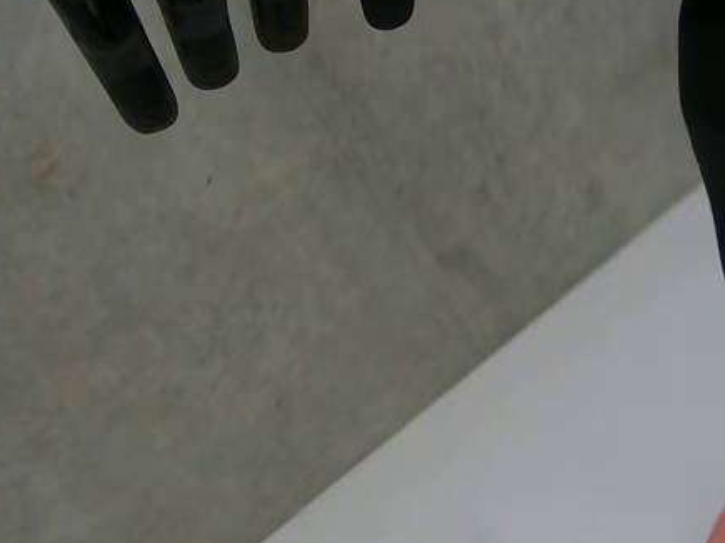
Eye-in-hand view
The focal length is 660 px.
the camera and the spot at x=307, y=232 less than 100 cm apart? yes
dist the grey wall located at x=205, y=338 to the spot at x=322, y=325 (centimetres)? About 11.4 cm, straight-line.
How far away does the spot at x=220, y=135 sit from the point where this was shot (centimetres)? It's about 65.1 cm away.
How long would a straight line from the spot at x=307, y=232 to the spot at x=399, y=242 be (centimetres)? approx 9.7 cm
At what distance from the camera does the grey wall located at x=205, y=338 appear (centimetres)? Close to 64.4 cm.
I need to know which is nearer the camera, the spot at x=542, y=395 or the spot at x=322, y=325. Looks like the spot at x=542, y=395.
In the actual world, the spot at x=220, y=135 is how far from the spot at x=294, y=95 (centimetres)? About 8.4 cm, straight-line.
